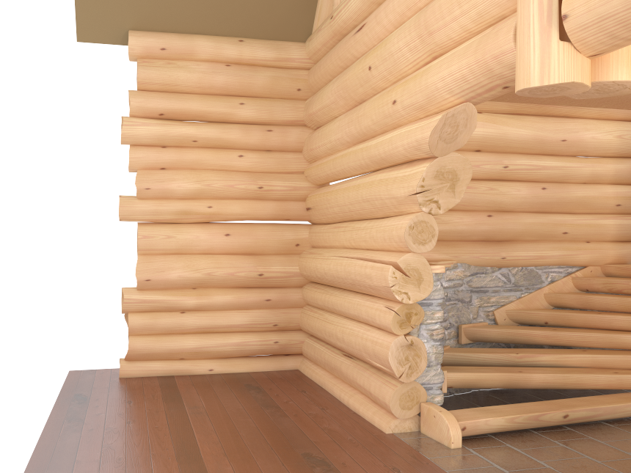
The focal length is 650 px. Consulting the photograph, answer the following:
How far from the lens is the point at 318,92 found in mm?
8172

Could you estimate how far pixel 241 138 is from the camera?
8428 millimetres

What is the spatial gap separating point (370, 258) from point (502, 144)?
7.63 ft

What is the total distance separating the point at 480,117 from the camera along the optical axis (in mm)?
7384

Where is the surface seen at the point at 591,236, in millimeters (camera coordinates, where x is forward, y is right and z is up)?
(7815, 3283, -1)

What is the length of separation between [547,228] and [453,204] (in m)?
2.45

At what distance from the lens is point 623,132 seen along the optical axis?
7.86 metres

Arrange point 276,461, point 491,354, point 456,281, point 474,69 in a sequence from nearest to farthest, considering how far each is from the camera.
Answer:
point 474,69 < point 276,461 < point 491,354 < point 456,281

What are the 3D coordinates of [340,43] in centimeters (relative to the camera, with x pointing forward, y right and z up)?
(742, 28, 218)

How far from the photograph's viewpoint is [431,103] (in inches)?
205

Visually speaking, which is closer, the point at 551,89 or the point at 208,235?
the point at 551,89

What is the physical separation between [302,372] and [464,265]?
8.55ft

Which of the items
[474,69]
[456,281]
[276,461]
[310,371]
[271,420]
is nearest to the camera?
[474,69]

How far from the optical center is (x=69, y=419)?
6.21 meters

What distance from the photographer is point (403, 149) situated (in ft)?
18.5

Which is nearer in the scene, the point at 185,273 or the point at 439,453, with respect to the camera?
the point at 439,453

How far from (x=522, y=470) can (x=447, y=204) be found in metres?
2.22

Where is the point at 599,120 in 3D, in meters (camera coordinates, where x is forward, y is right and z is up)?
(7.91, 3.41, 1.39)

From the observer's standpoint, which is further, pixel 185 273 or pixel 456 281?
pixel 185 273

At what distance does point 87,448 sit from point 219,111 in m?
4.58

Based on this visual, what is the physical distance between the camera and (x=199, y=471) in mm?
4817

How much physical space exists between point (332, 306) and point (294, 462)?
264 cm

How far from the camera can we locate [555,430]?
5963mm
